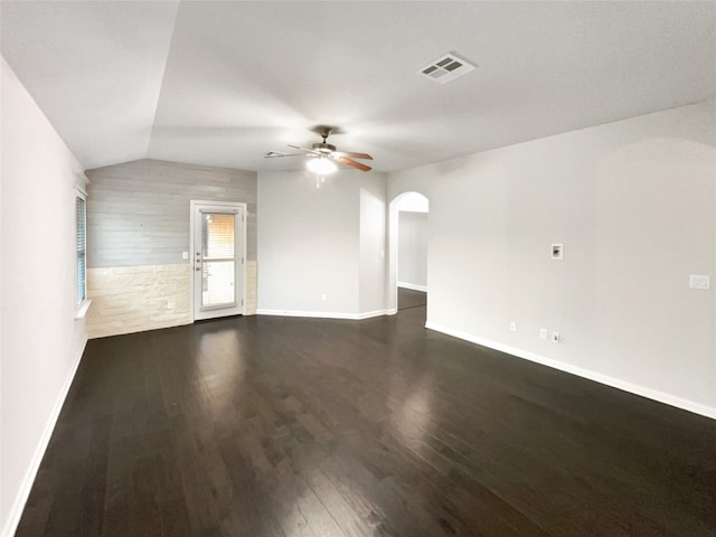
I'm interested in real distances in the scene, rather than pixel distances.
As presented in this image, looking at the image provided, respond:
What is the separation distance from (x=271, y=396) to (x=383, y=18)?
3.03 metres

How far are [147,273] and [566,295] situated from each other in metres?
5.80

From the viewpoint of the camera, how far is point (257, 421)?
9.13 ft

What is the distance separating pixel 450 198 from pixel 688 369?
129 inches

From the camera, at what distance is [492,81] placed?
252 centimetres

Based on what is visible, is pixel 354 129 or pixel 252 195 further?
pixel 252 195

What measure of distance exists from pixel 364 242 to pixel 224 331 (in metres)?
2.77

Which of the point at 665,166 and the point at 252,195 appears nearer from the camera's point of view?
the point at 665,166

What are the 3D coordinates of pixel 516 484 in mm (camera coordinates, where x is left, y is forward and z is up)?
(-963, 2086, -1318)

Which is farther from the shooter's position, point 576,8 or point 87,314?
point 87,314

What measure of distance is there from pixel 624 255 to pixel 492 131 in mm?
1833

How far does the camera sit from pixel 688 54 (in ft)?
7.11

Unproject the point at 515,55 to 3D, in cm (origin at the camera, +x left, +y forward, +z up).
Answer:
(-100, 217, 135)

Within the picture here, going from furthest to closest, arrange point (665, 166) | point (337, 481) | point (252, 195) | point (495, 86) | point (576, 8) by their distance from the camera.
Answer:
point (252, 195)
point (665, 166)
point (495, 86)
point (337, 481)
point (576, 8)

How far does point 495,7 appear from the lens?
1714 millimetres

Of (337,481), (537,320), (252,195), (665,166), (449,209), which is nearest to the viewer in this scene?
(337,481)

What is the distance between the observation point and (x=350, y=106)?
303cm

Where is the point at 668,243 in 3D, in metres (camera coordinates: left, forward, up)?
(-2.83, 3.12, 0.23)

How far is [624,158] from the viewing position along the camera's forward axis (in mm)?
3348

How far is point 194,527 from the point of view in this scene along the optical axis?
175 centimetres

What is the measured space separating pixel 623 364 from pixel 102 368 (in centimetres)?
558

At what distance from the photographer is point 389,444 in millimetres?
2486

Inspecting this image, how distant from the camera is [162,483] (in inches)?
81.5
